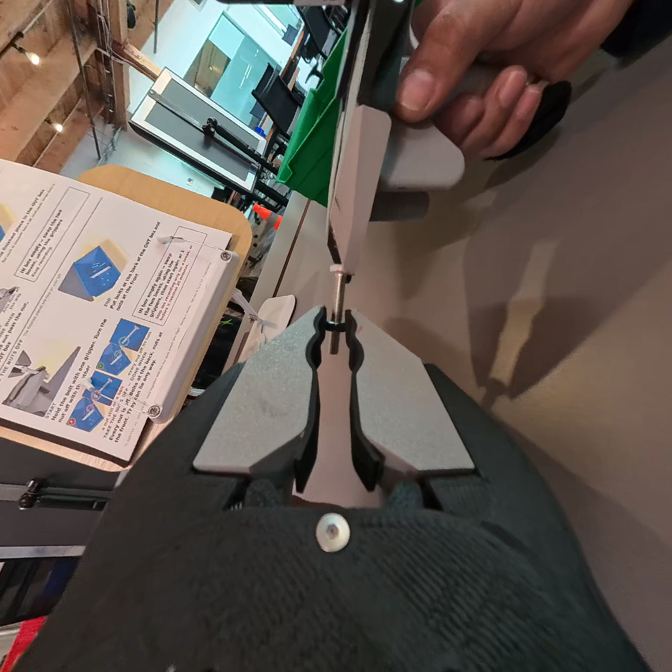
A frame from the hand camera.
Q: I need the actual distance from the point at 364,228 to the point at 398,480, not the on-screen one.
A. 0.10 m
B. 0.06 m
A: A
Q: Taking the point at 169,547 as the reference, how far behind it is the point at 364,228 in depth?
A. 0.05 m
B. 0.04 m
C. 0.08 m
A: C
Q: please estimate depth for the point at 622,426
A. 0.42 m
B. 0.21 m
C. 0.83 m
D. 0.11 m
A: D
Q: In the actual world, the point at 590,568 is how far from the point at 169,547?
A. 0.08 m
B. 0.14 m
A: B
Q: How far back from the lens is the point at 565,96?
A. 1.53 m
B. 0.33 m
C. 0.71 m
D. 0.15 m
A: D
